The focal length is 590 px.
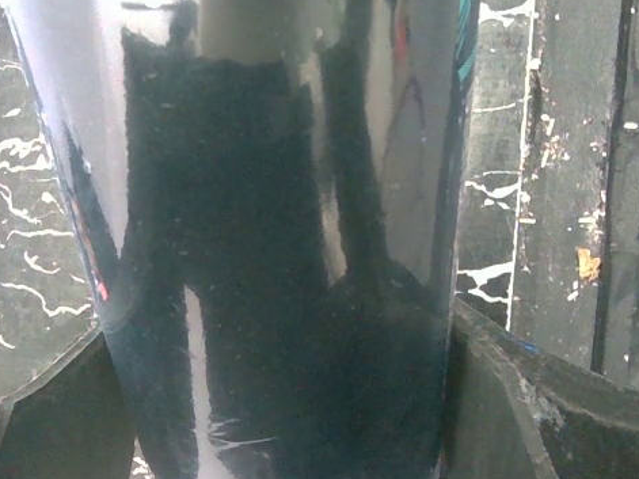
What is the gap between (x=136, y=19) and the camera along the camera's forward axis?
0.064 metres

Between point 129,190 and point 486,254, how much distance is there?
207 millimetres

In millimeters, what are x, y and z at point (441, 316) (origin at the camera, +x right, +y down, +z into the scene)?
(21, 13, 101)

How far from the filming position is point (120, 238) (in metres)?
0.080

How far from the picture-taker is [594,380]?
0.089 meters

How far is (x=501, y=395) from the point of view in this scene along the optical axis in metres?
0.093

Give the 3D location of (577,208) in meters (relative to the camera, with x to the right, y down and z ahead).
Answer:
(0.109, -0.013, 0.252)

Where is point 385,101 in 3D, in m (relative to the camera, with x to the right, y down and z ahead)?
(0.008, -0.017, 0.073)

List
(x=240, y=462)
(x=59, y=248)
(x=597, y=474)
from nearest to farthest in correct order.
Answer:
(x=597, y=474) → (x=240, y=462) → (x=59, y=248)

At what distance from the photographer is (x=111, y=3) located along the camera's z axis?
0.064 meters

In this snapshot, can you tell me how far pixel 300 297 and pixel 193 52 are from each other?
0.035m

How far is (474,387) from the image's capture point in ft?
0.349

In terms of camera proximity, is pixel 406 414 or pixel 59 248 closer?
pixel 406 414

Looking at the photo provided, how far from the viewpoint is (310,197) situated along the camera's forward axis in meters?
0.075

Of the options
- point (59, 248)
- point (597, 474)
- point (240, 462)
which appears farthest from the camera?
point (59, 248)

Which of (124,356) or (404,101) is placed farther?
(124,356)

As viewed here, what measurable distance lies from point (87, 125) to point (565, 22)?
0.238 m

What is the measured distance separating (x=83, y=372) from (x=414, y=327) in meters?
0.055

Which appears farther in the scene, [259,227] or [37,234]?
[37,234]

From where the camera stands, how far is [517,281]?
0.254 m

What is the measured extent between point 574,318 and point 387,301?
7.57 inches

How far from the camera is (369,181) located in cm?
7.7
